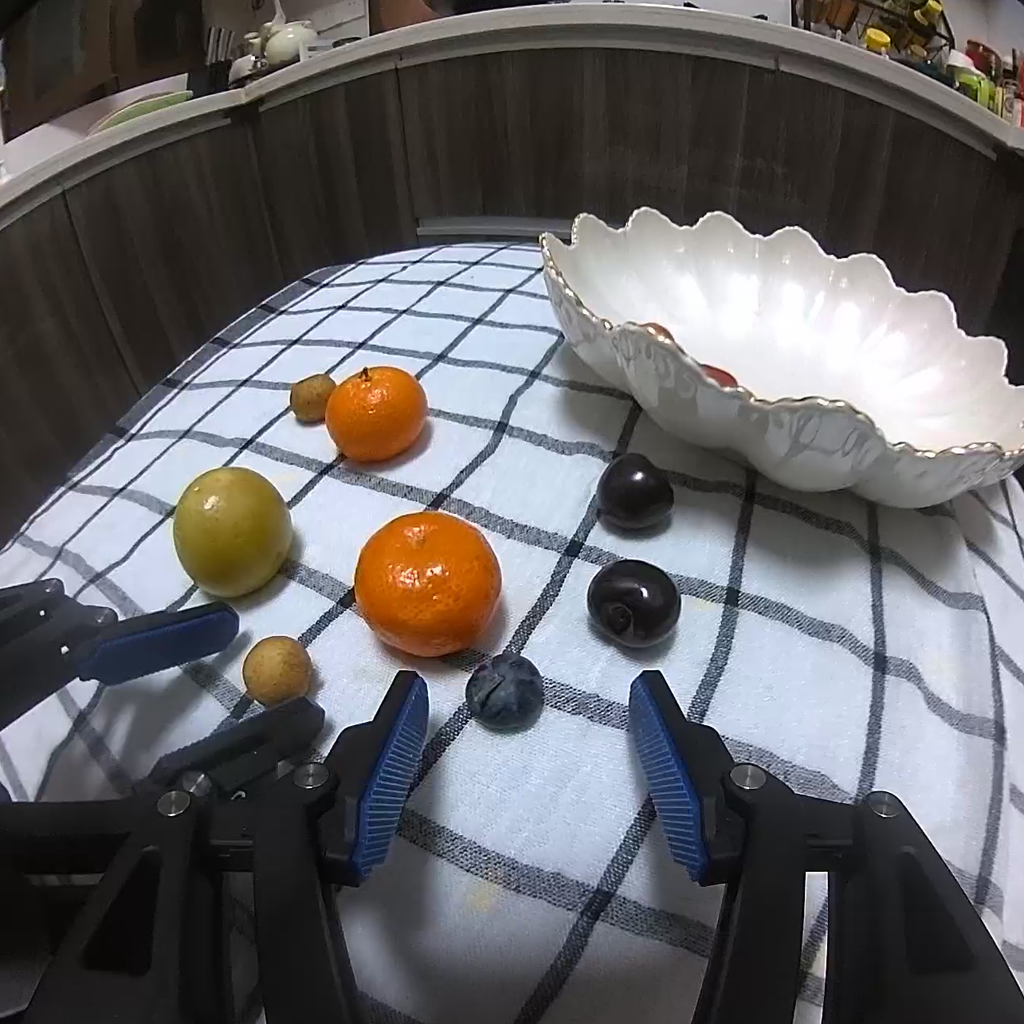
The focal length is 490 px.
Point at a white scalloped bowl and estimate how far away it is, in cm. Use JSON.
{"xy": [825, 445], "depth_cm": 12.9}
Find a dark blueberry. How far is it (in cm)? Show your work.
Location: (504, 689)
Endpoints: (471, 676), (542, 711)
Size in the image = √((542 - 471)² + (711 - 676)²) = 79 px
Actual size ≈ 2.2 cm
Depth = focal length · actual size / size in the image = 490 · 2.2 / 79 = 13.6 cm
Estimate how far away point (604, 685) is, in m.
0.142
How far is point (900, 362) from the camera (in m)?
0.235
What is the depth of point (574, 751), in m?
0.129
